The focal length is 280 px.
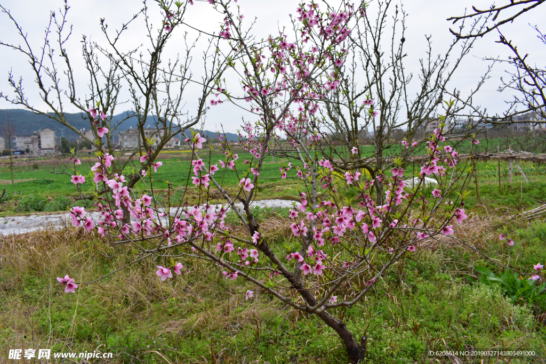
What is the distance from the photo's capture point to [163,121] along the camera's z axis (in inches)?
148

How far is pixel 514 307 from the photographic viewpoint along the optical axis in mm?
2771

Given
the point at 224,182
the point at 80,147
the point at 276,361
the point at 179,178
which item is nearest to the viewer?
the point at 276,361

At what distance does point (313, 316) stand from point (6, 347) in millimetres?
2989

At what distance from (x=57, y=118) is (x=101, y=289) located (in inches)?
98.3

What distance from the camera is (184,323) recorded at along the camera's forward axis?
10.2 ft

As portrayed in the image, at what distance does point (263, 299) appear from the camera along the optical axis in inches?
144

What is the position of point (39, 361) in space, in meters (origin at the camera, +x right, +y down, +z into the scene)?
(-1.98, 1.53, 2.35)

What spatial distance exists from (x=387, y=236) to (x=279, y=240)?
10.8 ft

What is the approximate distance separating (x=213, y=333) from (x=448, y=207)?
256 centimetres

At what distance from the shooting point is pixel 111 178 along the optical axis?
206 cm

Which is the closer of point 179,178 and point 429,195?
point 429,195

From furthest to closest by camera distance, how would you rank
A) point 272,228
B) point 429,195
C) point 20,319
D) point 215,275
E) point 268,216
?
point 429,195 → point 268,216 → point 272,228 → point 215,275 → point 20,319

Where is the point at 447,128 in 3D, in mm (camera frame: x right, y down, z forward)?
(2990, -925, 4762)

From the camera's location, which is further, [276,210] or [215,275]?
[276,210]

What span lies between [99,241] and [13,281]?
117cm

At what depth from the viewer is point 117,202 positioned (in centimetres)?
188

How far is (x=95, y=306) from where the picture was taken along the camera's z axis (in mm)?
3439

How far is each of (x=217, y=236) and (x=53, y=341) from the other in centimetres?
199

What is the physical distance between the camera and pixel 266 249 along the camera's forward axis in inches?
87.7

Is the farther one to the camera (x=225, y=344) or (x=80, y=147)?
(x=80, y=147)

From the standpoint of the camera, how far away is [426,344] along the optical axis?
252cm

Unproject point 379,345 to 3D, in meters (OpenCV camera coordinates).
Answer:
(0.96, 1.47, 2.49)
